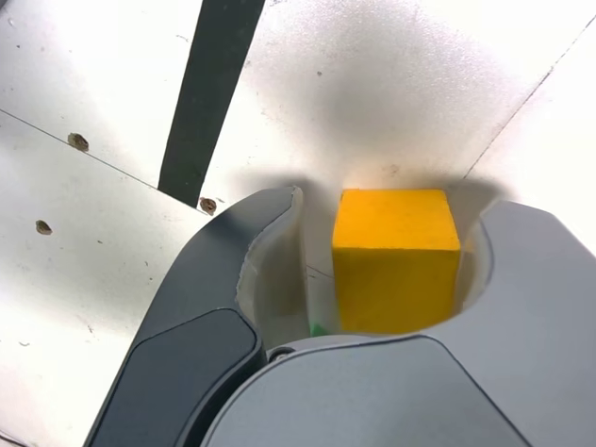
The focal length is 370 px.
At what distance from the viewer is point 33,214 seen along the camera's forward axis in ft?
0.648

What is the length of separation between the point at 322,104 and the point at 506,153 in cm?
6.9

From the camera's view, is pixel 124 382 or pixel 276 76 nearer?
pixel 124 382

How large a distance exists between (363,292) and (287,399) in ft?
0.246

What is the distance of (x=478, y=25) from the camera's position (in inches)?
4.44

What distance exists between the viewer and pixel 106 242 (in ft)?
0.651

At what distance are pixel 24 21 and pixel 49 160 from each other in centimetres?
6.1

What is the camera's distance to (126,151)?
16.3cm

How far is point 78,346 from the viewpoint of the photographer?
263 mm

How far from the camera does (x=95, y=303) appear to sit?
23.0 cm

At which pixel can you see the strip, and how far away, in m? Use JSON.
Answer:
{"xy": [209, 91], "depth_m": 0.141}

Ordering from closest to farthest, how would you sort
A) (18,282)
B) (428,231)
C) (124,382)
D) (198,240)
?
(124,382) < (198,240) < (428,231) < (18,282)

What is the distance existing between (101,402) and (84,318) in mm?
110

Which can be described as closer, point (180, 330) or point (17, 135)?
point (180, 330)

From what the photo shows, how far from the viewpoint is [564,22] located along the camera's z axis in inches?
4.27

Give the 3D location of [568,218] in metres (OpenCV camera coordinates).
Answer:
(0.103, -0.002, 0.140)

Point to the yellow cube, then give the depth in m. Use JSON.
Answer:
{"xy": [394, 257], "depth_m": 0.116}

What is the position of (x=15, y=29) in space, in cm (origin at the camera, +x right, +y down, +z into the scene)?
(-11.1, -7.6, 14.3)

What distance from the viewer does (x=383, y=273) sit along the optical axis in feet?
0.393
